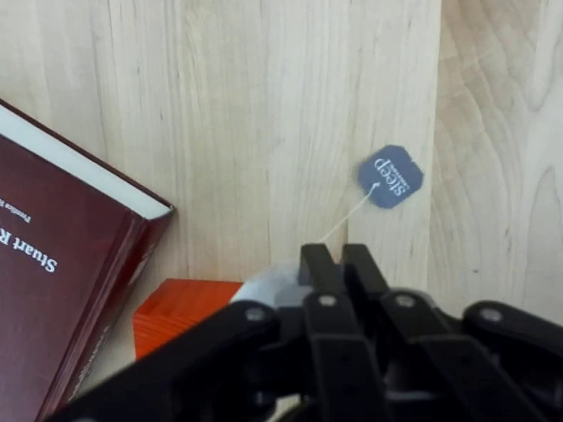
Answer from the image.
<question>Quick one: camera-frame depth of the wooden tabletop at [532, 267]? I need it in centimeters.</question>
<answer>The camera is 27.7 cm from the wooden tabletop at [532, 267].</answer>
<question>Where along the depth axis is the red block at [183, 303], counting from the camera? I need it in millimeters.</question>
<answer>The red block at [183, 303] sits about 274 mm away.</answer>
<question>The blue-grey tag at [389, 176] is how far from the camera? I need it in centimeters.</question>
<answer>Roughly 27.5 cm from the viewpoint.</answer>
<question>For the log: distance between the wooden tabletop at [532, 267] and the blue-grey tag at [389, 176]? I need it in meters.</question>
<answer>Best guess: 0.086 m.</answer>
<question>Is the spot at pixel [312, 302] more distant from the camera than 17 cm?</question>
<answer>No</answer>
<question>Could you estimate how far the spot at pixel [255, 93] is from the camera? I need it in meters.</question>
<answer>0.276 m.</answer>
